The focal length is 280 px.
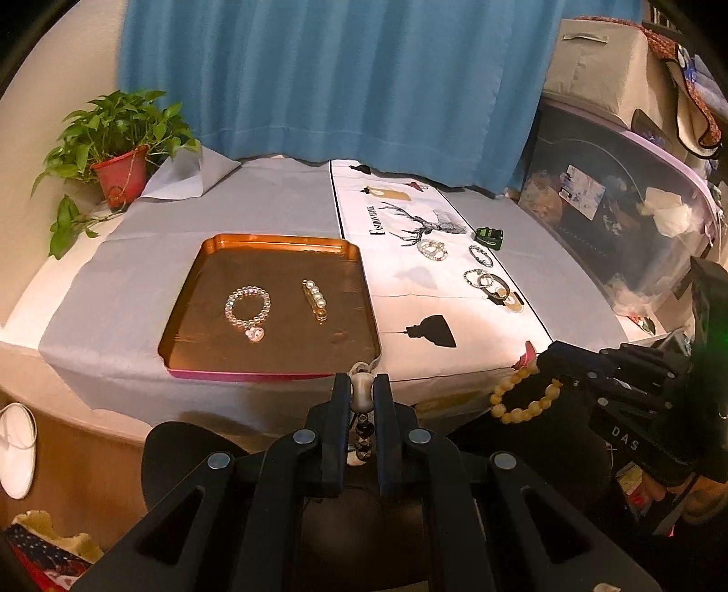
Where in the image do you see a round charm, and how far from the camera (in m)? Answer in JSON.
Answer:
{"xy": [248, 305], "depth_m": 0.339}

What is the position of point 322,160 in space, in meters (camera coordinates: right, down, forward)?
(-0.112, -0.427, 0.717)

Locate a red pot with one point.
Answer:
(123, 173)

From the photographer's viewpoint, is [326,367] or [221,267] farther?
[221,267]

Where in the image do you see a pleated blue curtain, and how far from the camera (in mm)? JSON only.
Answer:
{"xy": [337, 78], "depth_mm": 553}

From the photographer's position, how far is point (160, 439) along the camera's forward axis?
0.696 feet

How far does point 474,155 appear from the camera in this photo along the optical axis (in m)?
0.698

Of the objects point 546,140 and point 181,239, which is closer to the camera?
point 181,239

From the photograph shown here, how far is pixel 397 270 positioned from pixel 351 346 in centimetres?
17.4

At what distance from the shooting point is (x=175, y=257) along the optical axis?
1.246ft

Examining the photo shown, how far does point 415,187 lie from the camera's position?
0.752 meters

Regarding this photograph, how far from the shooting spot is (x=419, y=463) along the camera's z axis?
2.66 inches

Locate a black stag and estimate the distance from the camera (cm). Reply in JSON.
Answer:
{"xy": [423, 223], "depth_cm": 58.5}

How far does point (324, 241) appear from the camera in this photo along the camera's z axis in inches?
17.53

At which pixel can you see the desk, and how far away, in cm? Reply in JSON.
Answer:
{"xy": [137, 283], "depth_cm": 32.8}

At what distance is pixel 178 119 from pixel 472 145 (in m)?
0.799

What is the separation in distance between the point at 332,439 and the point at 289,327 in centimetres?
26.6

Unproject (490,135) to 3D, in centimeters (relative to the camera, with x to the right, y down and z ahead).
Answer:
(39.3, -53.6, 67.7)

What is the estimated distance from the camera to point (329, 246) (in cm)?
44.8

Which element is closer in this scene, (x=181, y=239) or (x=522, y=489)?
(x=522, y=489)

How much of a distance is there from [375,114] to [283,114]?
0.850ft

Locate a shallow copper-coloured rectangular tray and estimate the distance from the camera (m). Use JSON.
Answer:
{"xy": [191, 296], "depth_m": 0.332}

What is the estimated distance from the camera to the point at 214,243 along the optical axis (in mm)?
404
